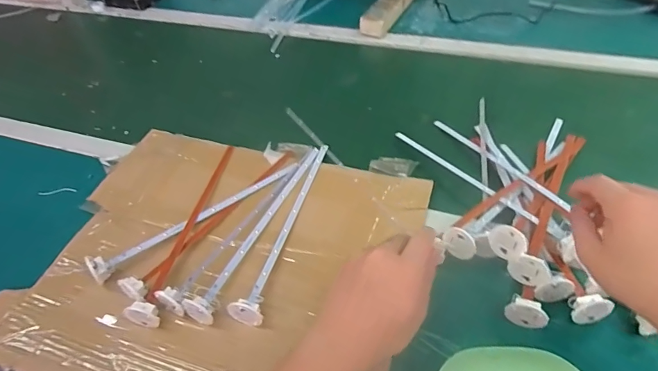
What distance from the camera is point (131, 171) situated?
62.9 centimetres

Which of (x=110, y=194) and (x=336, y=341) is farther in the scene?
(x=110, y=194)

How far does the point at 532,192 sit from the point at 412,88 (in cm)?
30.2

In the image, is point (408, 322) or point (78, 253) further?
point (78, 253)

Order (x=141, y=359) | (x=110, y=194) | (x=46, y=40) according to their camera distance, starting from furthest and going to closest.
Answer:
(x=46, y=40)
(x=110, y=194)
(x=141, y=359)

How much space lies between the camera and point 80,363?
45.3cm

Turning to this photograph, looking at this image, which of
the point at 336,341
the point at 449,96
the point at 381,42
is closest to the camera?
the point at 336,341

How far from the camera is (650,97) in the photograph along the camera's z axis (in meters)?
0.631

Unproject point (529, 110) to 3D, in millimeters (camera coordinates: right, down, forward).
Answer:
(335, -126, 699)

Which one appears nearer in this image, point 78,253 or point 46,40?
point 78,253

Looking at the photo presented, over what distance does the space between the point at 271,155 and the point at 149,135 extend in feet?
0.721

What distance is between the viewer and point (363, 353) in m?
0.337

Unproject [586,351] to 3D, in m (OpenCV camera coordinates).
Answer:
(0.269, 0.174, 0.437)

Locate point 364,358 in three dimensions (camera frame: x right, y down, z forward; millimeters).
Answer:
(28, 139, 336)

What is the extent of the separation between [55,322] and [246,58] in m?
0.563

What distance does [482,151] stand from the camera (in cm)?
59.3

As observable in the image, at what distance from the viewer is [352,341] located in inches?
13.40

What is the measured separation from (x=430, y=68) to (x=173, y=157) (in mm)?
481

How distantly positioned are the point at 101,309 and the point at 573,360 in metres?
0.543

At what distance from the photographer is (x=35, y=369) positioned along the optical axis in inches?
17.73

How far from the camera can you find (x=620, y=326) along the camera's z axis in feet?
1.420

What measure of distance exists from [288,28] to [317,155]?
0.435 m

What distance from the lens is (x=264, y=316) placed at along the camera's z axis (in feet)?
1.506
